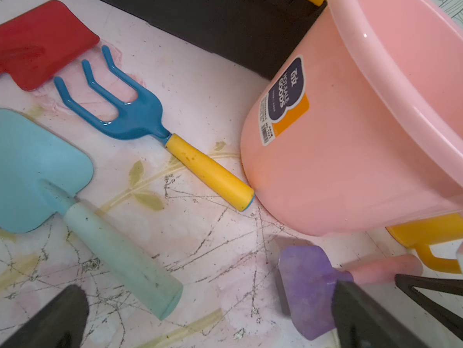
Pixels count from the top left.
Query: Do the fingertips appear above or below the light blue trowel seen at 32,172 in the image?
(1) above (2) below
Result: (2)
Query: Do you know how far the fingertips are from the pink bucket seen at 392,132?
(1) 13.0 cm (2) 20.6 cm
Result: (1)
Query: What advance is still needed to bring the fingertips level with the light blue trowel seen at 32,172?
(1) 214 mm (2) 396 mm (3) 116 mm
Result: (3)
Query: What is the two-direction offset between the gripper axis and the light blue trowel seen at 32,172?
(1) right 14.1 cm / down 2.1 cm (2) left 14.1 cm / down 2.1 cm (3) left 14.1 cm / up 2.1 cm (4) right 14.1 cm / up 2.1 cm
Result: (2)
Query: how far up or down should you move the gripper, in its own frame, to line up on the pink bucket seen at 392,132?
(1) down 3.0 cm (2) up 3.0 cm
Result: (2)
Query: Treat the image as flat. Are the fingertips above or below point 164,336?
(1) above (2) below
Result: (1)
